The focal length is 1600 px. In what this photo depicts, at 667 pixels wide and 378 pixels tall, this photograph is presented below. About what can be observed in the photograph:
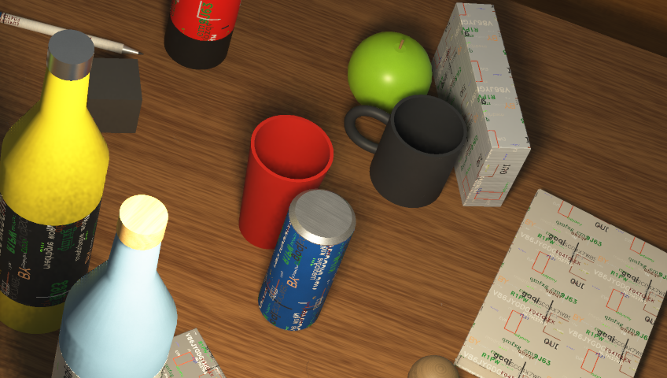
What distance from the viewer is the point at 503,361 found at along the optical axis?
132.4cm

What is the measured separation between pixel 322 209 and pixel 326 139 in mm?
92

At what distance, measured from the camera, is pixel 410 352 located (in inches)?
52.33

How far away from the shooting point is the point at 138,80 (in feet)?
4.514

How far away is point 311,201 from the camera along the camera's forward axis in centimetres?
122.8

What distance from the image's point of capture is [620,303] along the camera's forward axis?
1389mm

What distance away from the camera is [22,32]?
1.439 meters

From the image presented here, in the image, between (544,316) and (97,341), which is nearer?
(97,341)

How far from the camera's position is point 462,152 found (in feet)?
4.716

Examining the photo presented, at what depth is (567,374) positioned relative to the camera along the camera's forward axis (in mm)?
1331

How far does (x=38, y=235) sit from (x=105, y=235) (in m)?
0.179

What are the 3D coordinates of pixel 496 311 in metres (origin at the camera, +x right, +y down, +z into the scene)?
(0.138, 0.104, 1.353)

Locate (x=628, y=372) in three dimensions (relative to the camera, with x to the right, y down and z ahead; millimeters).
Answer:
(249, 154, 1347)

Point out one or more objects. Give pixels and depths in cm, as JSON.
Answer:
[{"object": "bottle", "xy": [50, 191], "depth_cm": 111.2}, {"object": "pen", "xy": [53, 29], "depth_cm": 143.8}]

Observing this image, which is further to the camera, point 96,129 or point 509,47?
point 509,47

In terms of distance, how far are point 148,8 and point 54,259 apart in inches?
15.12

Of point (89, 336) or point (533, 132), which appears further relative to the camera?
point (533, 132)

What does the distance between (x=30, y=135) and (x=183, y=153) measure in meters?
0.310
